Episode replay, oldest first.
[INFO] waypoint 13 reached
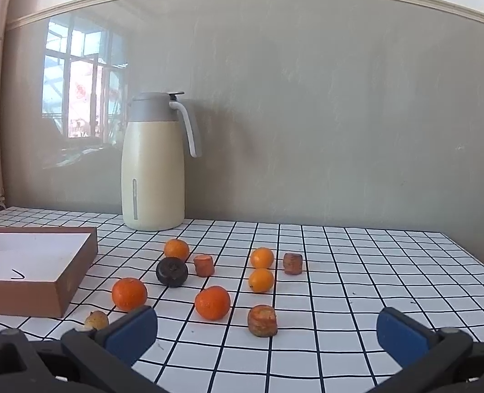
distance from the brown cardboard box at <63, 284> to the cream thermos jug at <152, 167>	33 centimetres
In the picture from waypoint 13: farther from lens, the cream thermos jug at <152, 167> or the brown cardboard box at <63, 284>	the cream thermos jug
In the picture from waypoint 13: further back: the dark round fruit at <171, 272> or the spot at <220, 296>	the dark round fruit at <171, 272>
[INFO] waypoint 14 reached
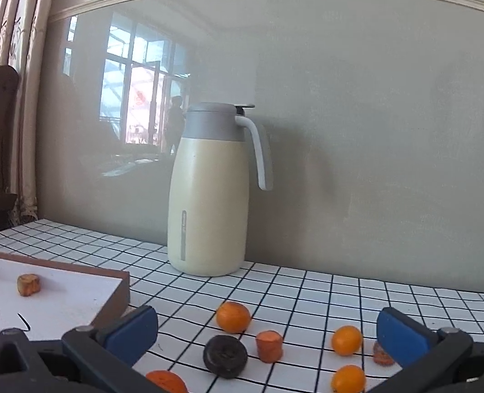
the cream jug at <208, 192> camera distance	51 centimetres
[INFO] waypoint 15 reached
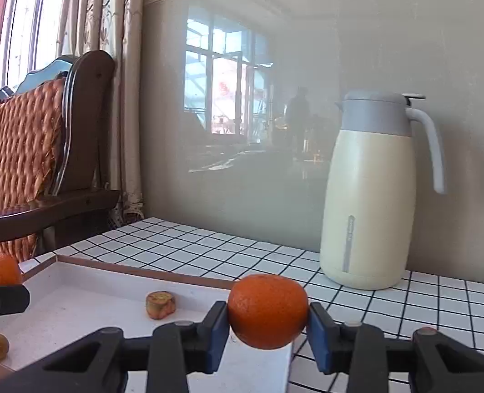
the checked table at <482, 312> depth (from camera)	35 centimetres
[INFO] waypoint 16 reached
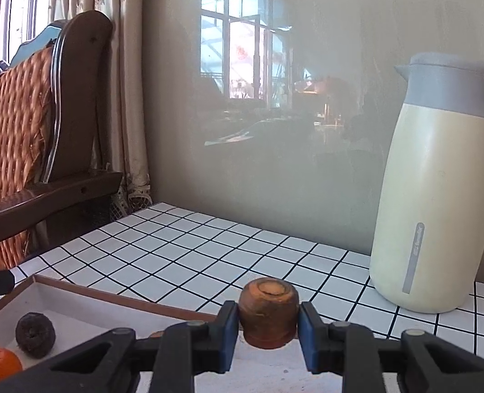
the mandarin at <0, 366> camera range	20 centimetres
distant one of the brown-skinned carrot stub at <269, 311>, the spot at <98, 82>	the spot at <98, 82>
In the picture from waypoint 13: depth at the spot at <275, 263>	52 centimetres
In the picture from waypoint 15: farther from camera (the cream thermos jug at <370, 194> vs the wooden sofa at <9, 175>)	the wooden sofa
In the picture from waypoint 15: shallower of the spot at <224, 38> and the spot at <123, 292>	the spot at <123, 292>
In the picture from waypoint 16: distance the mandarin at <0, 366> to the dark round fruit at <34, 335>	5 centimetres
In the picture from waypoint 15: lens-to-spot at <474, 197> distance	45 centimetres
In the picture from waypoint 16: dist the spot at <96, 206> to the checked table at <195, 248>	29 centimetres
